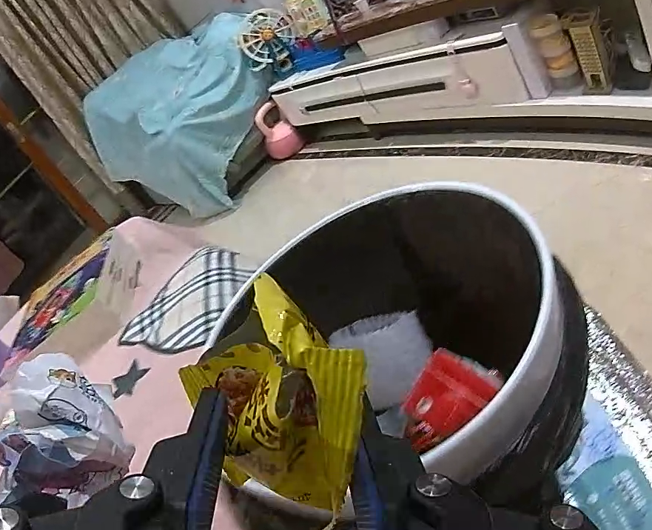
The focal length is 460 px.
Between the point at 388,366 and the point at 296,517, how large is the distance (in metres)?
0.14

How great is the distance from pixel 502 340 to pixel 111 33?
2.86 metres

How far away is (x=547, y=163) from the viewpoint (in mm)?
1052

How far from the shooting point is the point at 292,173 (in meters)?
1.88

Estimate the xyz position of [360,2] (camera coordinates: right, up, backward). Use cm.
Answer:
(13.8, 89.6, -137.6)

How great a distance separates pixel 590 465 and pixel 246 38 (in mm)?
1932

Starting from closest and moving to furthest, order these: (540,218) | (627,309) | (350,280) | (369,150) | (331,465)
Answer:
(331,465), (350,280), (627,309), (540,218), (369,150)

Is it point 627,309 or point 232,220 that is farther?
point 232,220

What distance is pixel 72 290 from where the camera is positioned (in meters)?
0.48

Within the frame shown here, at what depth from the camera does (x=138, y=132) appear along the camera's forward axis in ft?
6.53

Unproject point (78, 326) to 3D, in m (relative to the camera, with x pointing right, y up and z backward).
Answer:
(-0.254, -0.063, -0.419)

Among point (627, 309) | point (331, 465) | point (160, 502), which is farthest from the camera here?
point (627, 309)

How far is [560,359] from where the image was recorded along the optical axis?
17.2 centimetres

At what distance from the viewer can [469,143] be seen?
1.32 m

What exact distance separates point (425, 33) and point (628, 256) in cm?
85.6

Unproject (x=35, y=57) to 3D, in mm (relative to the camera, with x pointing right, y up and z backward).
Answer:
(-1641, 1240, -2054)

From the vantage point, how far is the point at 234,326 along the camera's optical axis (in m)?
0.29

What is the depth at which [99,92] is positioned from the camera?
2.19 metres

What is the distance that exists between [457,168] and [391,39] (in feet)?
1.51

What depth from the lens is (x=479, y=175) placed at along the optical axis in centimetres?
118.2

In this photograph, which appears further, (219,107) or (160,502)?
(219,107)

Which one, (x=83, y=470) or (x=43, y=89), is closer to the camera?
(x=83, y=470)

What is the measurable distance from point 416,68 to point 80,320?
1184 millimetres
